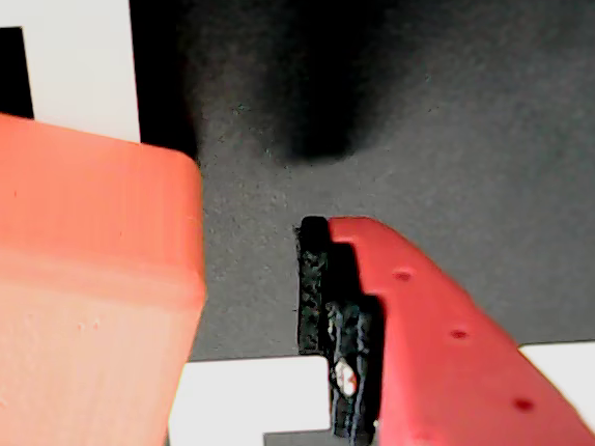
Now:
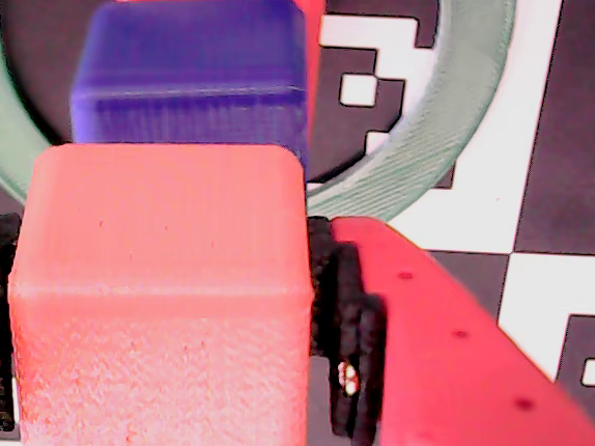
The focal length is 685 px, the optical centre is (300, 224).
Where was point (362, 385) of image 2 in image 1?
moved
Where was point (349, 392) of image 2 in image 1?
moved
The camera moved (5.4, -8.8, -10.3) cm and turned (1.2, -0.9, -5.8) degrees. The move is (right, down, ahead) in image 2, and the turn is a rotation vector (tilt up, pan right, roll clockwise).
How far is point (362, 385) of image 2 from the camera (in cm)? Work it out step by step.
In image 1: it moved, so can't triangulate
Depth by eye ≈ 10.0 cm
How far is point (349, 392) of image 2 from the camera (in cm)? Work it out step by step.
In image 1: it moved, so can't triangulate
Depth by eye ≈ 10.1 cm
